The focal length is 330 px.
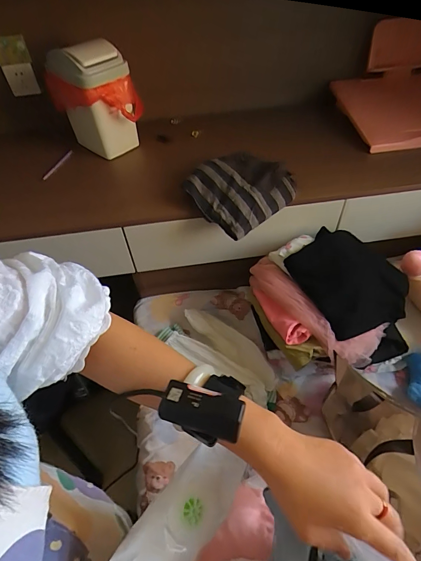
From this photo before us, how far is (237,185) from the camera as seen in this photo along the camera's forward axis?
803mm

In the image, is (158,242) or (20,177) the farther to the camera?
(20,177)

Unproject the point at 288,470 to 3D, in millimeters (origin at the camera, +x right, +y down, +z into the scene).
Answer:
(68, 165, 289)

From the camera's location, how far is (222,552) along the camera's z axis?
1.388 ft

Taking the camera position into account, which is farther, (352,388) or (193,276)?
(193,276)

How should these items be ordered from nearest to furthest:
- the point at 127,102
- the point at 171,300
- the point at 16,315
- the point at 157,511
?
the point at 16,315, the point at 157,511, the point at 127,102, the point at 171,300

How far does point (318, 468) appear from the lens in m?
0.29

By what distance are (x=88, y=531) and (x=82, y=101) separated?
92.9 cm

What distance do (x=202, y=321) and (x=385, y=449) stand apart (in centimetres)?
55.0

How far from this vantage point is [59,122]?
3.218 feet

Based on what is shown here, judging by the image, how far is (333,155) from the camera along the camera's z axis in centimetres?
111.2

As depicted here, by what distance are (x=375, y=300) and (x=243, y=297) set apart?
0.40 metres

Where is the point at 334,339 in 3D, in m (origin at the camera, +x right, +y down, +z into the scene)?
(0.279, 0.133, 0.749)

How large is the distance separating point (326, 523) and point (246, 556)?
0.677 feet

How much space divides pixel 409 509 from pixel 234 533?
39.6 cm

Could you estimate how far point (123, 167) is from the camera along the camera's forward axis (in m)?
1.00

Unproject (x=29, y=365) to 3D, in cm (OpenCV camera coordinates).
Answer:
(-14.7, 6.9, 27.1)

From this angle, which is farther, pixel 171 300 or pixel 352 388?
pixel 171 300

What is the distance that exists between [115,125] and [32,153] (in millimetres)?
340

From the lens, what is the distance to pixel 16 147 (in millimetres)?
1050

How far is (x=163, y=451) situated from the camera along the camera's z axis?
78.8 cm

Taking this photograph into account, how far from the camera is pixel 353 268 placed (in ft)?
2.53

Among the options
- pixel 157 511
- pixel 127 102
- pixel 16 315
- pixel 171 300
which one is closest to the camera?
pixel 16 315
